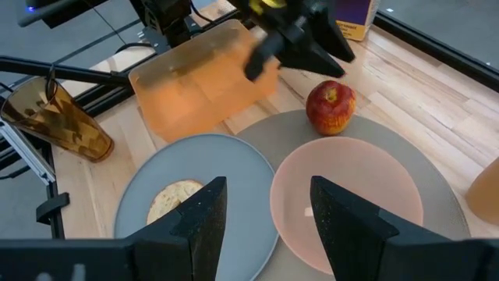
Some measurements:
If the grey plate @ (234, 168) were picked up and set down at the red apple, it would have traveled across the image to the right.
The way the grey plate @ (234, 168) must go, vertically in the frame, to land at the red apple is up.
